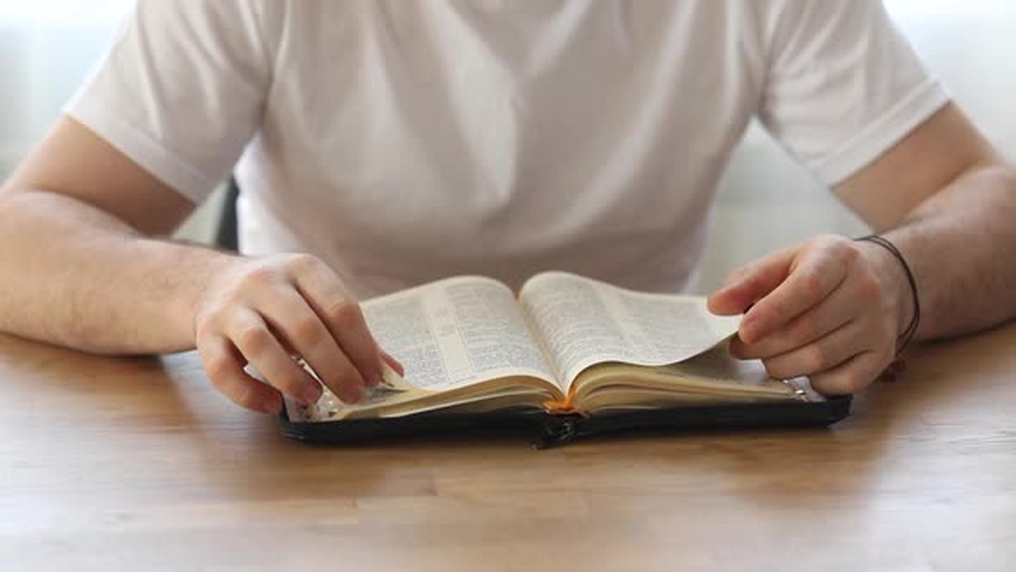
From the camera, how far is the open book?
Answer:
108 cm
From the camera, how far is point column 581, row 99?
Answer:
136 cm
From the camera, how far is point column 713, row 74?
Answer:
137 cm
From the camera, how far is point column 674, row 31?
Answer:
136 cm
